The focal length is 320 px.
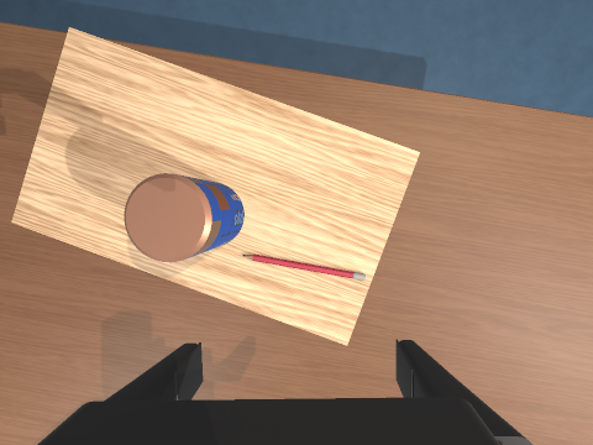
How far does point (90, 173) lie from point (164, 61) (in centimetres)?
15.6

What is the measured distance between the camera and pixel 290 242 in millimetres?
369

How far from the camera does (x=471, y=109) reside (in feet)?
1.120

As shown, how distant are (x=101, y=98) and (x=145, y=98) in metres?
0.051

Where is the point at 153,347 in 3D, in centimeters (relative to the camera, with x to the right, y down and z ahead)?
(-17.0, 15.1, 39.4)

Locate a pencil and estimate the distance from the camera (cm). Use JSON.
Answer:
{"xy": [307, 266], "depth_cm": 36.1}

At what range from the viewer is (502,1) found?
1.110 m

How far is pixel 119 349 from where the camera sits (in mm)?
399

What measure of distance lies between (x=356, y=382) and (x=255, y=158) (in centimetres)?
28.7

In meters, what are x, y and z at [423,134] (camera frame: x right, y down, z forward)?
(0.143, -0.099, 0.348)

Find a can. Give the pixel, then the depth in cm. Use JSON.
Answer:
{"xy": [182, 216], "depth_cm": 26.6}

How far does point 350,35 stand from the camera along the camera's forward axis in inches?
46.18

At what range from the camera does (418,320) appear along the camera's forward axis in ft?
1.181

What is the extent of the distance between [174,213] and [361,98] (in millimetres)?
233

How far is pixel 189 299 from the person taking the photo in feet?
1.268

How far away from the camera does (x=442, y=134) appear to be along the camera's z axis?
346 millimetres

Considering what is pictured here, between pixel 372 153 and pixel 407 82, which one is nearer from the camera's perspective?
pixel 372 153
